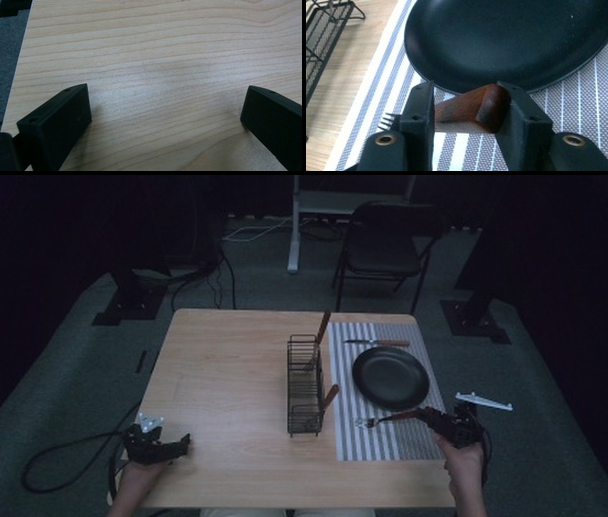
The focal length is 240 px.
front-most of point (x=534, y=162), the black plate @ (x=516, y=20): Point (x=534, y=162)
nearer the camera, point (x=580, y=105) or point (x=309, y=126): Point (x=580, y=105)
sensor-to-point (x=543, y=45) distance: 23 cm
